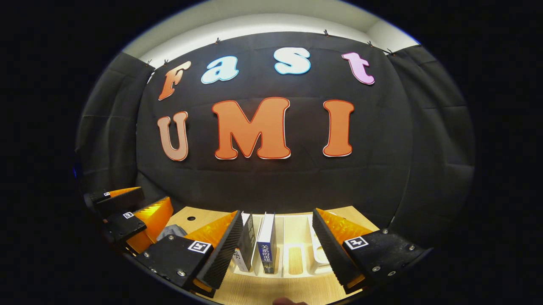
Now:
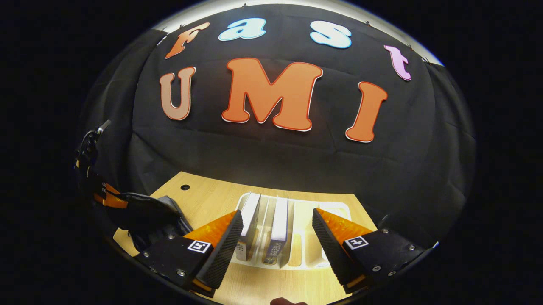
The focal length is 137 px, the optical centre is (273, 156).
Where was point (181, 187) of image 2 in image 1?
[188, 218]
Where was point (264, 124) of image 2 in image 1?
[250, 158]
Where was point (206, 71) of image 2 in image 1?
[196, 115]
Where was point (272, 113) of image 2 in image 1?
[256, 147]
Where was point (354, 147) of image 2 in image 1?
[336, 162]
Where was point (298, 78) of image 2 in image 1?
[270, 113]
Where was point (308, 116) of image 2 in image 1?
[285, 145]
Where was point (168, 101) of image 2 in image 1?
[167, 143]
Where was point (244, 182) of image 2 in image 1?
[244, 211]
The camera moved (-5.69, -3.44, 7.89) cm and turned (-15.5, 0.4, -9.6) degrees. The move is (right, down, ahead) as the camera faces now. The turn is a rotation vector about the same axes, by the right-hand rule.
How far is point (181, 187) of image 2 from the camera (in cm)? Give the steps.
Same point in image 1: (188, 218)
Lens distortion: too large to triangulate
Depth by eye ≈ 61.6 cm
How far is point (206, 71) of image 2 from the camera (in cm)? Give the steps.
Same point in image 1: (196, 115)
Lens distortion: too large to triangulate
Depth by eye ≈ 40.3 cm
